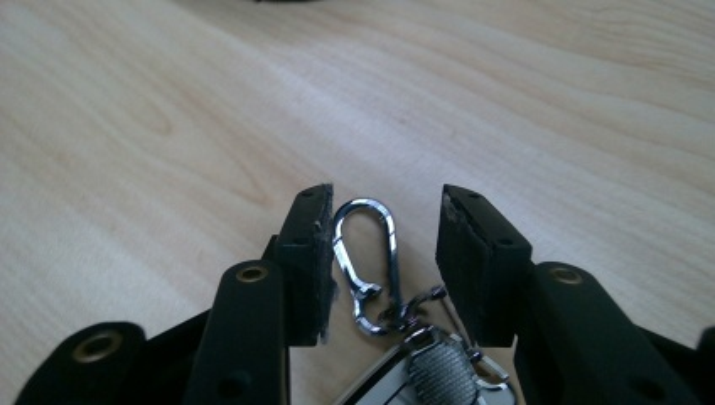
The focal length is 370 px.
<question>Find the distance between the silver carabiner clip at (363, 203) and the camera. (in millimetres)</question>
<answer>132 mm.</answer>
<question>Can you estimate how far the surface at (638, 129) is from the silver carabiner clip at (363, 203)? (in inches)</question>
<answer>4.4 in.</answer>
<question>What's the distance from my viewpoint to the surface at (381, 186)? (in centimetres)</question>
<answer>13.5 cm.</answer>
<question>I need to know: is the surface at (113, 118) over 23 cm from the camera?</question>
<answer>Nope.</answer>
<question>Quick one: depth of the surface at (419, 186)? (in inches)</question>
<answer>5.3 in.</answer>
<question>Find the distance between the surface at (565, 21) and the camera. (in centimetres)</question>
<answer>15.4 cm.</answer>
